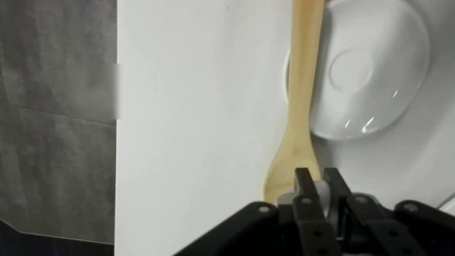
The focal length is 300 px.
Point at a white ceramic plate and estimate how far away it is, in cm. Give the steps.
Location: (390, 77)
Opposite edges: (321, 64), (424, 77)
Apparent size = sqrt((424 - 321)**2 + (77 - 64)**2) = 104 px
Actual size ~ 9.1 cm
Depth = focal length * actual size / apparent size = 300 * 9.1 / 104 = 26.2 cm
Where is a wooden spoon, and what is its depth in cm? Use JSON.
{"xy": [296, 142], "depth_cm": 27.6}
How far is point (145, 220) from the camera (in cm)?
35.6
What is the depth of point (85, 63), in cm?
113.7
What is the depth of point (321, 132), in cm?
28.9
